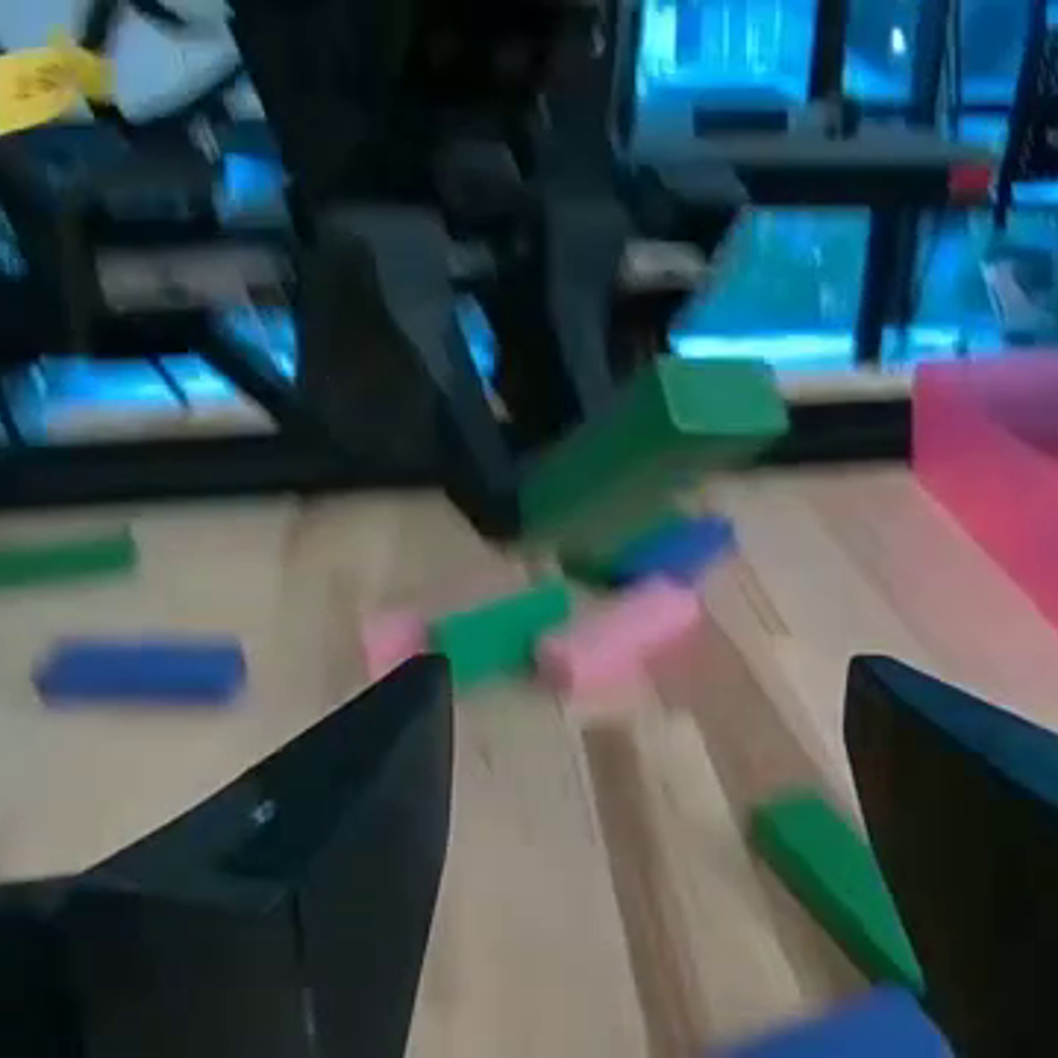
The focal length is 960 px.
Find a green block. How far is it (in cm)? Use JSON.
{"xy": [489, 636], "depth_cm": 38.1}
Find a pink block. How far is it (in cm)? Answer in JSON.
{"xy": [595, 656], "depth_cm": 38.0}
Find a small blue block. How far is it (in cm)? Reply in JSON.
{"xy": [98, 671], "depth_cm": 36.8}
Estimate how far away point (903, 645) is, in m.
0.409
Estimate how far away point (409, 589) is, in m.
0.450
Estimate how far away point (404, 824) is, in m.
0.083
